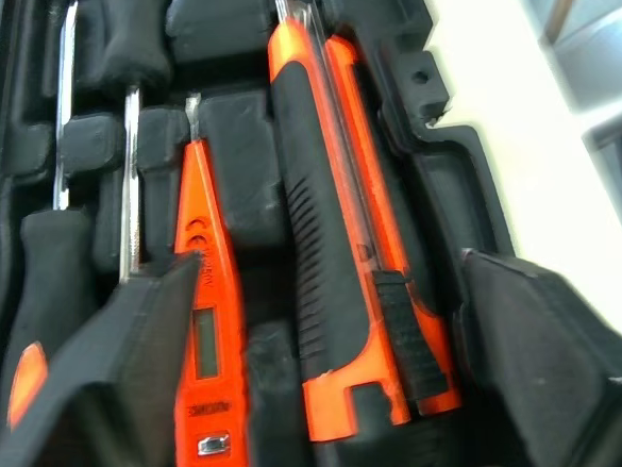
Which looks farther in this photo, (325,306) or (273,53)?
(273,53)

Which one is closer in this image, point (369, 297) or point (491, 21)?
point (369, 297)

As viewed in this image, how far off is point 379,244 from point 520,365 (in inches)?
1.65

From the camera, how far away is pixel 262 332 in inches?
4.23

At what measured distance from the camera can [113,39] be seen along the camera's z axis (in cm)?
13.4

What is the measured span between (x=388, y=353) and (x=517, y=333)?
2.7 centimetres

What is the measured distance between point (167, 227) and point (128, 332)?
58 mm

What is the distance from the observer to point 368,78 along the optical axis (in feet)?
0.427

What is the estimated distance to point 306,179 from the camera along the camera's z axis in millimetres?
113

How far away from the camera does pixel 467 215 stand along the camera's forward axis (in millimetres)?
110

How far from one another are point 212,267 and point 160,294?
3.5cm

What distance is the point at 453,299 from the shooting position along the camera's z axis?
0.346 feet

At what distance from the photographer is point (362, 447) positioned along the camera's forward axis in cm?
8.7

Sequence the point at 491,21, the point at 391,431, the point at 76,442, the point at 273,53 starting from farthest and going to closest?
the point at 491,21 → the point at 273,53 → the point at 391,431 → the point at 76,442

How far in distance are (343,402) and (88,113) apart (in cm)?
12.3

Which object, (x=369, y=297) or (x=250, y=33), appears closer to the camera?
(x=369, y=297)

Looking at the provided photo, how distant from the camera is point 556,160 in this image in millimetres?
141

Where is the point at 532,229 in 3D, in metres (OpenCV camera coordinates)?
(0.070, -0.001, 0.133)

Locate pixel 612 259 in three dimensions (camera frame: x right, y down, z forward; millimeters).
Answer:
(92, 8, 128)

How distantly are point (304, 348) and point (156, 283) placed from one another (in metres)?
0.042

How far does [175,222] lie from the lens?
119 mm

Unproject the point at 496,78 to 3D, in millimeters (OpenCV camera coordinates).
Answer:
(67, -56, 154)

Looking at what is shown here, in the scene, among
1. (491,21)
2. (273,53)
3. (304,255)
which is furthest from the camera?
(491,21)
